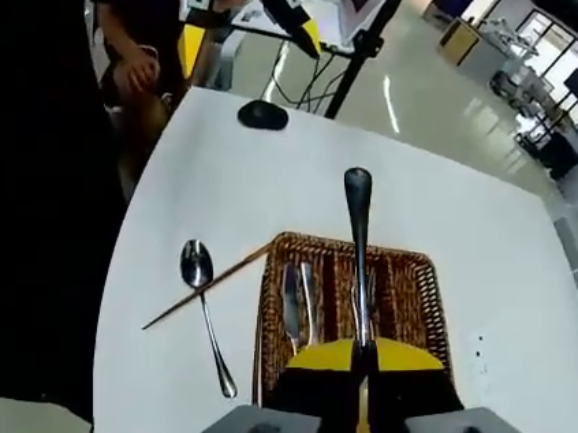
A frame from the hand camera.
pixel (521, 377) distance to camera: 37.0 cm.
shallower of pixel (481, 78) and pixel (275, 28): Pixel (275, 28).
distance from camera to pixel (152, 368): 27.9 cm.
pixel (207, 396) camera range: 28.4 cm.
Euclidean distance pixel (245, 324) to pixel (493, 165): 317.0 cm.
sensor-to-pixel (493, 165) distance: 249.8 cm.
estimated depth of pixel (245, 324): 35.1 cm.
